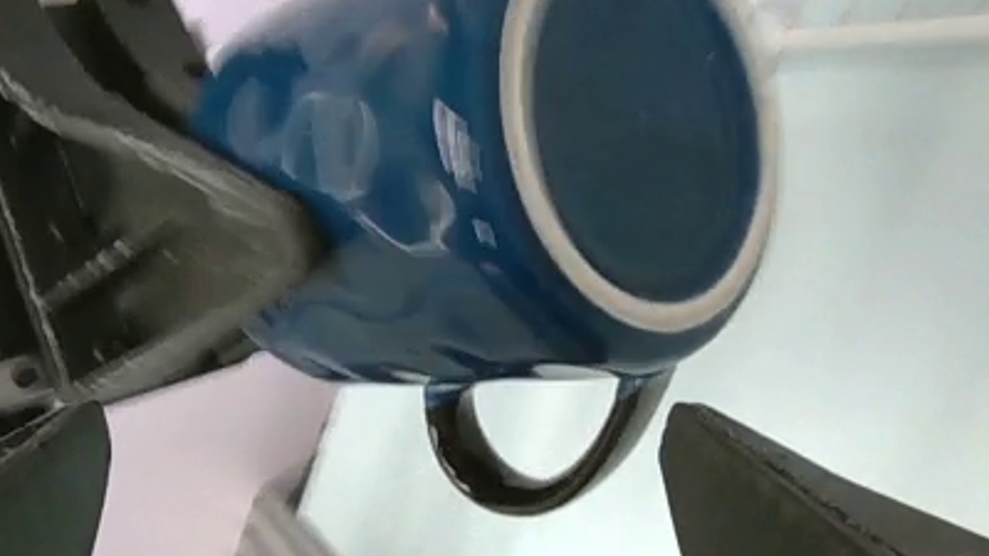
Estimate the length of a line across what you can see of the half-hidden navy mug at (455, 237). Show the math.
Physical span ≈ 10.8 cm
Opposite edges: (254, 333), (765, 90)
Span in the image = √((765 - 254)² + (333 - 90)²) = 566 px
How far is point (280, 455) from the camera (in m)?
0.882
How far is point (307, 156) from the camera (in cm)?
16.3
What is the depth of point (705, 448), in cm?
13.2
